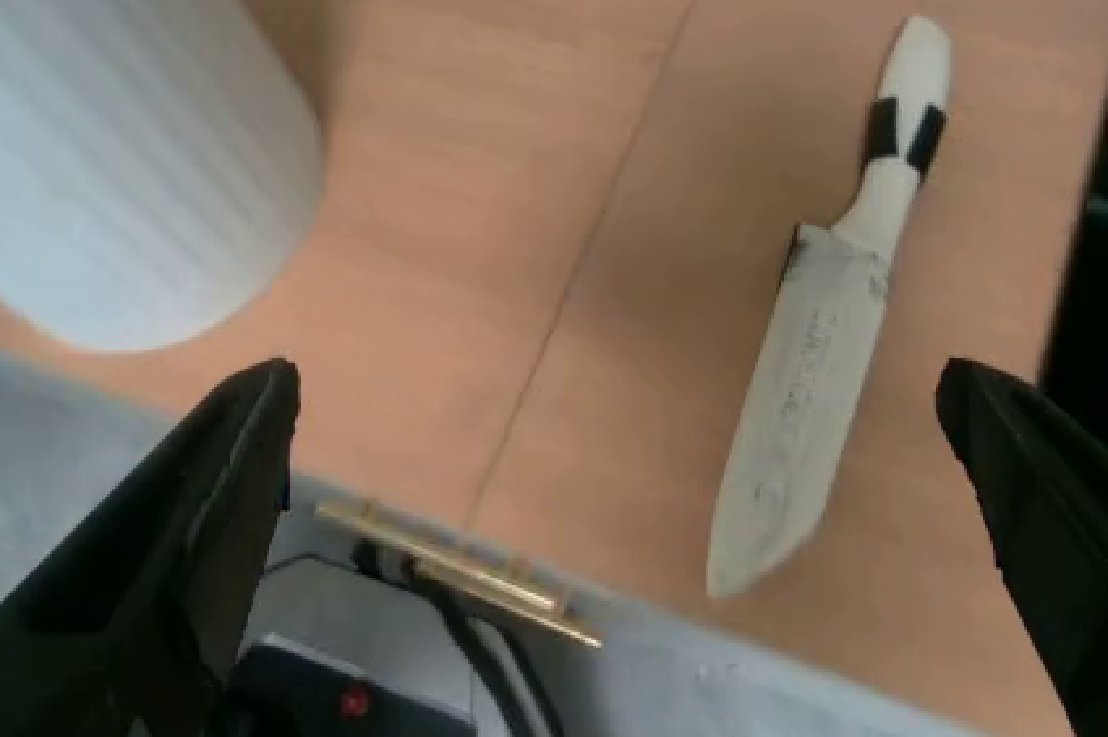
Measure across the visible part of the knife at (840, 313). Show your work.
Physical span ≈ 4.3 cm
Opposite edges: (780, 295), (880, 326)
Span in the image = √((880 − 780)² + (326 − 295)²) = 105 px
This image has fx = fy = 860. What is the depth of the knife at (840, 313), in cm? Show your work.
Depth = focal length × physical span ÷ span in the image = 860 × 4.3 ÷ 105 = 35.2 cm
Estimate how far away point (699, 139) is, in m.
0.408
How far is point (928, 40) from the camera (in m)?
0.401
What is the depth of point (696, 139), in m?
0.408
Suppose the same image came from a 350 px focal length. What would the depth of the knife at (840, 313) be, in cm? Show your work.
Depth = focal length × physical span ÷ span in the image = 350 × 4.3 ÷ 105 = 14.3 cm
